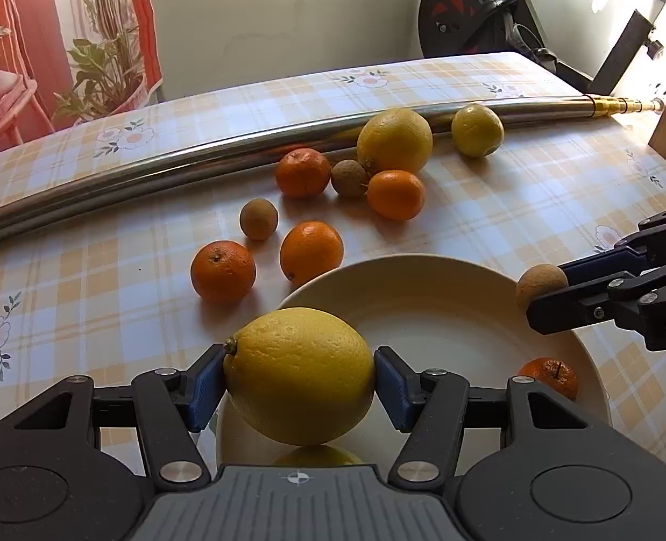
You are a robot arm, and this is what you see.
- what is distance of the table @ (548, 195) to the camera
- Approx. 31.6cm
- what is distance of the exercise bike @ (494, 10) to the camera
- Approx. 92.0cm
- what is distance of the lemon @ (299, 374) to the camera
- Approx. 12.1cm
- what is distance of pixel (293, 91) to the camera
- Approx. 41.1cm
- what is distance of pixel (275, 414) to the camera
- Approx. 12.2cm
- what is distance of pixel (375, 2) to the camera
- Approx. 127.8cm
